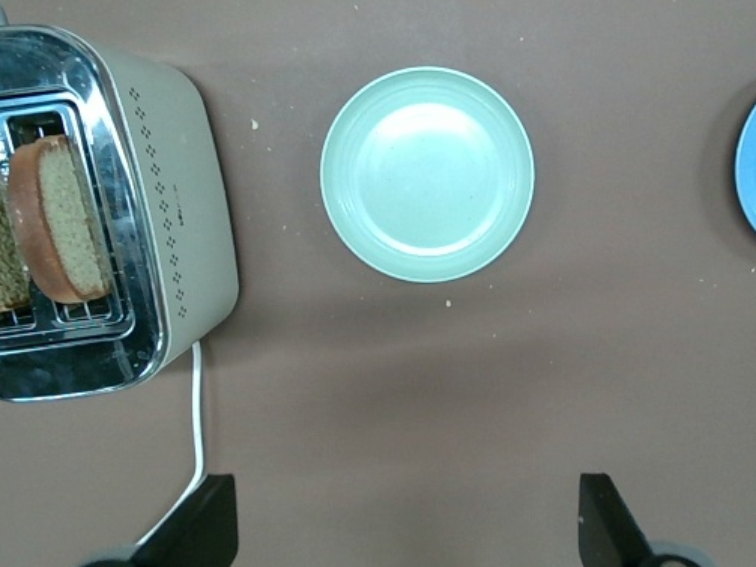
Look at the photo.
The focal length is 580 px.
- Across and up/down, how far is the bread slice located at (53, 215) from where the TCP is pointing? Use cm. Roughly is fine.
- Left by 22 centimeters, up by 8 centimeters.
- gap between jaw tips and the toaster located at (36, 80)? Use cm. Roughly is fine.
- Approx. 36 centimeters.
- How much further along its pointing direction must the tool tip go to reach the level of the bread slice located at (53, 215)? Use cm. Roughly is fine.
- Approx. 19 centimeters.
